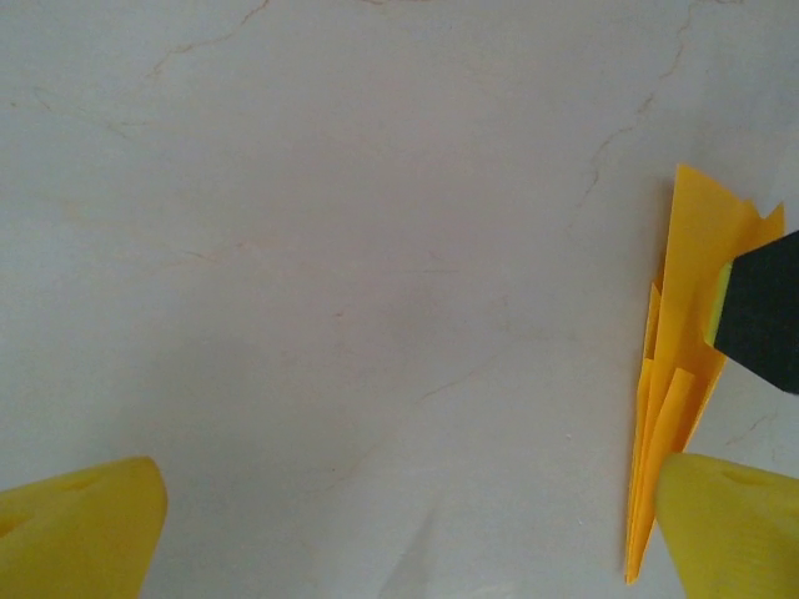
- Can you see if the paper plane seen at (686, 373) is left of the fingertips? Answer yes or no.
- no
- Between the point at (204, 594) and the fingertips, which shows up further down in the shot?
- the point at (204, 594)
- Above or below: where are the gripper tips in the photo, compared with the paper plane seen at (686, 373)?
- below
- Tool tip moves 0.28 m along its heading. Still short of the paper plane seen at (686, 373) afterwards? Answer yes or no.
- no
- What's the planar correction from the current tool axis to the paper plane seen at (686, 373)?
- right 0.134 m, then down 0.061 m
